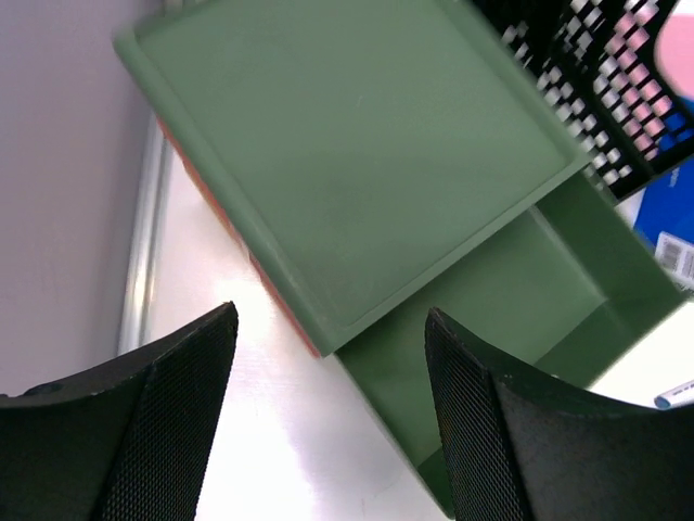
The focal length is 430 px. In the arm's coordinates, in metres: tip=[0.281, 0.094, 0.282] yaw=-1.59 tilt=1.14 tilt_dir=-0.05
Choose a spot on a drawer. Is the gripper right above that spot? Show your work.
Drawer: pixel (510, 282)
Where the gripper would land: (324, 329)
Gap right in the image: about 0.127 m
Gap up in the image: about 0.042 m
Image right, in the arm's axes = (cos(yaw), sin(yaw)) = (cos(-1.59), sin(-1.59)) = (-0.019, -1.000)
Image up, in the arm's axes = (-sin(yaw), cos(yaw)) = (1.000, -0.019)
Move = gap right * image right + gap up * image up = 0.127 * (-0.019, -1.000) + 0.042 * (1.000, -0.019) = (0.040, -0.128) m
Target = tip + move = (0.281, 0.094) + (0.040, -0.128) = (0.321, -0.034) m
Length of the move = sqrt(0.040^2 + (-0.128)^2) = 0.134 m
Lined up (within 0.02 m)? 0.134 >= 0.02, so no
